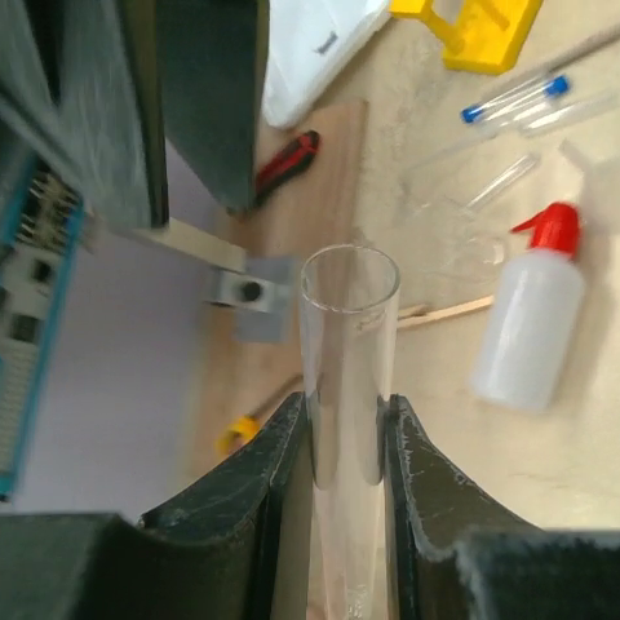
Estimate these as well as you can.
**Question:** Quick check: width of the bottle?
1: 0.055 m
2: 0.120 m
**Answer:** 1

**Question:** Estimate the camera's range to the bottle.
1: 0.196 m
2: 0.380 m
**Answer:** 2

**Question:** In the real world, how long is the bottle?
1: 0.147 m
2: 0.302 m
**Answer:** 1

